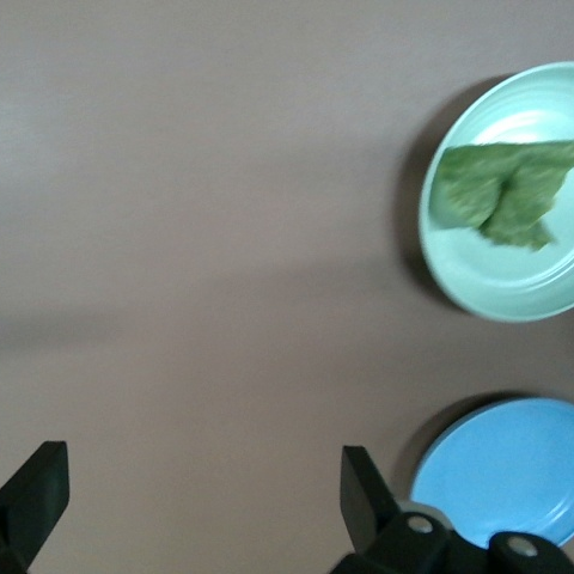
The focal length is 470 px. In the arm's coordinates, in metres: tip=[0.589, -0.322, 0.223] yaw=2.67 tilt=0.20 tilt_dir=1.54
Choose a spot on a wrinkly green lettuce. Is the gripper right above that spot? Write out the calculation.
Wrinkly green lettuce: pixel (508, 193)
Spot straight below the gripper: (197, 294)
Offset right in the picture ~ 0.249 m
Offset up in the picture ~ 0.078 m
Picture right, in the arm's axes = (cos(yaw), sin(yaw)) = (cos(2.67), sin(2.67)) = (-0.891, 0.454)
Picture up, in the arm's axes = (-sin(yaw), cos(yaw)) = (-0.454, -0.891)
Move = offset right * picture right + offset up * picture up = 0.249 * (-0.891, 0.454) + 0.078 * (-0.454, -0.891) = (-0.257, 0.044) m
Target = tip + move = (0.589, -0.322) + (-0.257, 0.044) = (0.332, -0.278) m
Distance to move = sqrt((-0.257)**2 + 0.044**2) = 0.261 m
Lined up (within 0.02 m)? 0.261 >= 0.02, so no
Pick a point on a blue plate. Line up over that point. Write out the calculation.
Blue plate: pixel (517, 472)
Spot straight below the gripper: (197, 294)
Offset right in the picture ~ 0.307 m
Offset up in the picture ~ -0.197 m
Picture right, in the arm's axes = (cos(yaw), sin(yaw)) = (cos(2.67), sin(2.67)) = (-0.891, 0.454)
Picture up, in the arm's axes = (-sin(yaw), cos(yaw)) = (-0.454, -0.891)
Move = offset right * picture right + offset up * picture up = 0.307 * (-0.891, 0.454) + (-0.197) * (-0.454, -0.891) = (-0.184, 0.315) m
Target = tip + move = (0.589, -0.322) + (-0.184, 0.315) = (0.405, -0.007) m
Distance to move = sqrt((-0.184)**2 + 0.315**2) = 0.365 m
Lined up before the move (within 0.02 m)? 0.365 >= 0.02, so no
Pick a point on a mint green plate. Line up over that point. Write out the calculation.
Mint green plate: pixel (566, 293)
Spot straight below the gripper: (197, 294)
Offset right in the picture ~ 0.314 m
Offset up in the picture ~ -0.009 m
Picture right, in the arm's axes = (cos(yaw), sin(yaw)) = (cos(2.67), sin(2.67)) = (-0.891, 0.454)
Picture up, in the arm's axes = (-sin(yaw), cos(yaw)) = (-0.454, -0.891)
Move = offset right * picture right + offset up * picture up = 0.314 * (-0.891, 0.454) + (-0.009) * (-0.454, -0.891) = (-0.276, 0.151) m
Target = tip + move = (0.589, -0.322) + (-0.276, 0.151) = (0.313, -0.171) m
Distance to move = sqrt((-0.276)**2 + 0.151**2) = 0.315 m
Lined up before the move (within 0.02 m)? 0.315 >= 0.02, so no
